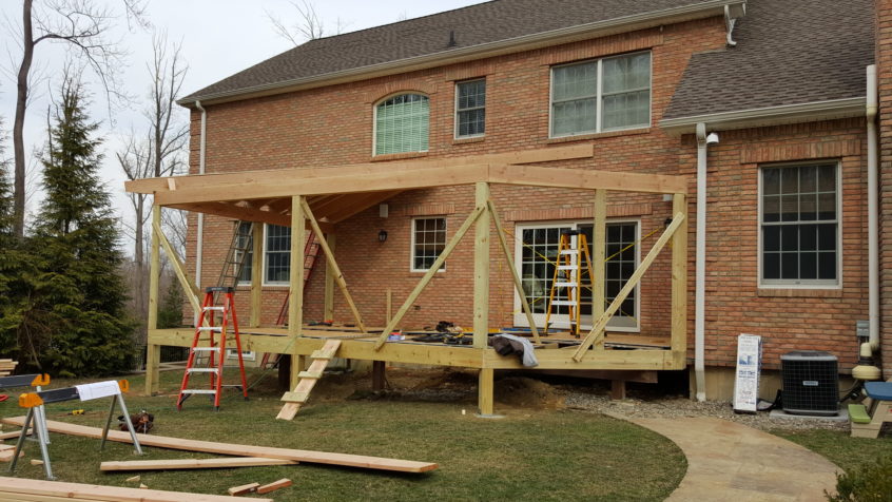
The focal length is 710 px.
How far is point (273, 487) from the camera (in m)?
5.570
